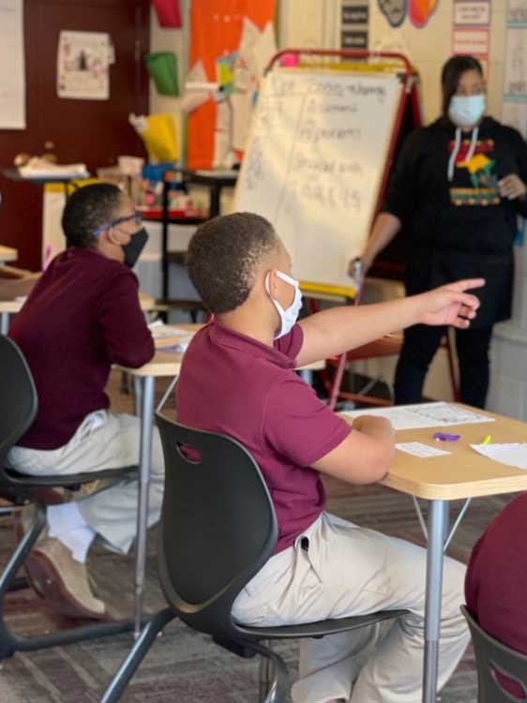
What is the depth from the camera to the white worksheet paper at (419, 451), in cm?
261.9
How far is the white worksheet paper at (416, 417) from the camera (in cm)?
296.3
